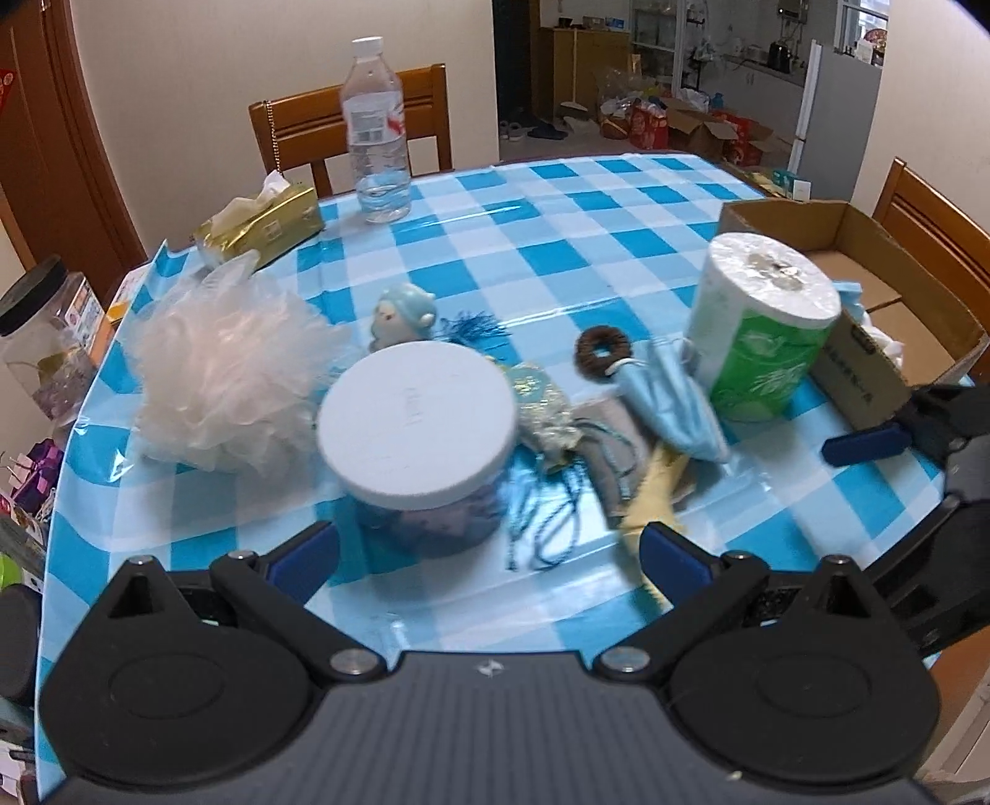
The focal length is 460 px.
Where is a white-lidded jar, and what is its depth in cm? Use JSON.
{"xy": [417, 426], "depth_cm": 21.5}
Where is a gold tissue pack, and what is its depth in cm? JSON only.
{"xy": [273, 221], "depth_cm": 43.7}
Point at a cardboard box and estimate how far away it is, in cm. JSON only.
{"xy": [847, 244], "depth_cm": 42.9}
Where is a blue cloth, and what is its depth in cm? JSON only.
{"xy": [565, 247], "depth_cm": 44.7}
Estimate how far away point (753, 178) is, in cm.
165.3
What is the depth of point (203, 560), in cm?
24.1
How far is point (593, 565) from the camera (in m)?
0.24
